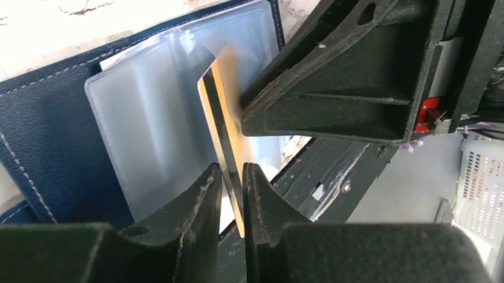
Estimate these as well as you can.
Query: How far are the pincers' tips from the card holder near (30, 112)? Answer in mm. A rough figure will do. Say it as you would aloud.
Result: Eighty-three millimetres.
